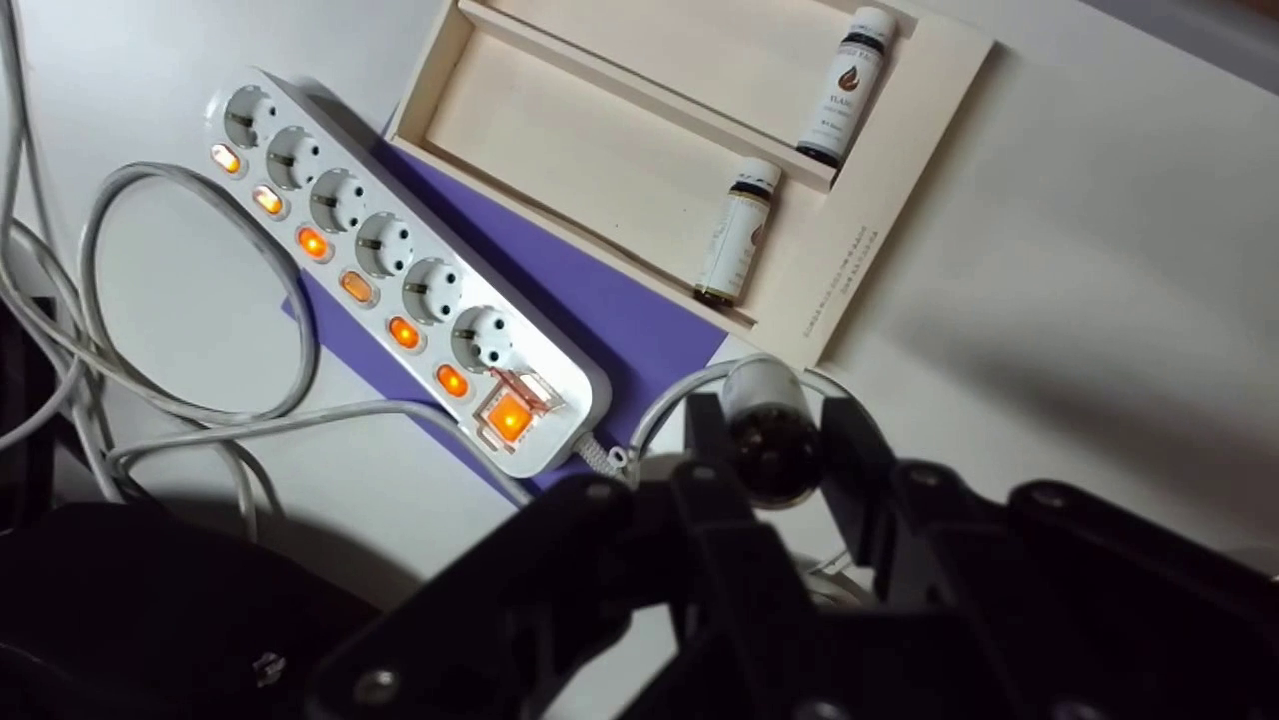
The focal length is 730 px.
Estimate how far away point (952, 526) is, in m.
0.107
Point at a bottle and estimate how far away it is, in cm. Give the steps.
Position in the image: (739, 233)
Edge pixels: (713, 306), (765, 161)
Size in pixels = sqrt((765 - 713)^2 + (306 - 161)^2) = 154 px
Real size ≈ 8.1 cm
Distance = focal length * real size / size in pixels = 730 * 8.1 / 154 = 38.4 cm
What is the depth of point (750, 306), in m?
0.403
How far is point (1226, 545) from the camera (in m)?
0.353
